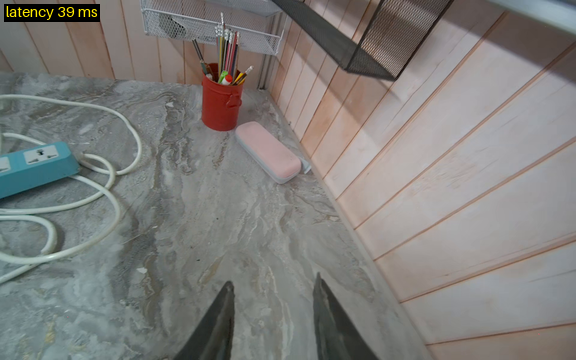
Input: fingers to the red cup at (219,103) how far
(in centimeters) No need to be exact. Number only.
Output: 43
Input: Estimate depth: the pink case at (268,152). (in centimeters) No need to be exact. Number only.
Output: 45
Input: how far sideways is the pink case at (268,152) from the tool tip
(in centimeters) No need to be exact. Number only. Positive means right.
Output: -2
